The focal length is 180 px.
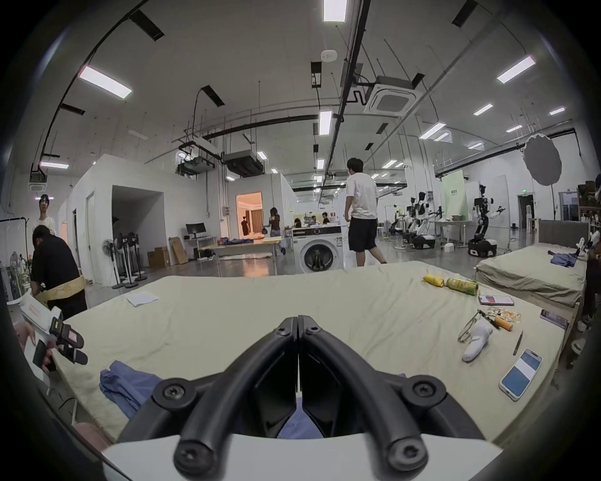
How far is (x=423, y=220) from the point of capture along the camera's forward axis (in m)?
4.061

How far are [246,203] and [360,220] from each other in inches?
235.28

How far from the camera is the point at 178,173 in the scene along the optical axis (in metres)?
5.239

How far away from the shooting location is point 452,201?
3886 millimetres

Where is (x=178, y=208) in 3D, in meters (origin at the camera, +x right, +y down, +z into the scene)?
(-4.068, -1.071, 4.967)

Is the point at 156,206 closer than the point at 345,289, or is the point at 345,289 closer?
the point at 345,289

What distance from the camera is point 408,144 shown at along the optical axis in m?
5.655

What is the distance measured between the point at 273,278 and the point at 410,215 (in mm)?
5812

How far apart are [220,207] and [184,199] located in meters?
1.469

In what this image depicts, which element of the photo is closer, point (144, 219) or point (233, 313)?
point (233, 313)

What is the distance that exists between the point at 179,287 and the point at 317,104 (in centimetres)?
683.8

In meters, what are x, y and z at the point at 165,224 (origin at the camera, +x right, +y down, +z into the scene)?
(-4.115, -0.513, 4.401)

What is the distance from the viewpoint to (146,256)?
4.397 metres

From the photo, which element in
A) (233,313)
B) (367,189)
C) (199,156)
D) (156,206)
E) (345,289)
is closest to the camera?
(233,313)

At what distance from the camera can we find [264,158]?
333.58 inches

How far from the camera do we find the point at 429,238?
3921 mm

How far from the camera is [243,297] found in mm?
795

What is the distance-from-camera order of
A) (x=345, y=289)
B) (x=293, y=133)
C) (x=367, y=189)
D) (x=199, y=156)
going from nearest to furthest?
(x=345, y=289), (x=367, y=189), (x=199, y=156), (x=293, y=133)

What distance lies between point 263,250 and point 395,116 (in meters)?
7.979

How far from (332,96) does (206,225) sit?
658.9 centimetres

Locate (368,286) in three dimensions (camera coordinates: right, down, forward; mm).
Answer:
(322, 217, 788)

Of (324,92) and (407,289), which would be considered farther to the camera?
(324,92)

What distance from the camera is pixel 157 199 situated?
4301 mm
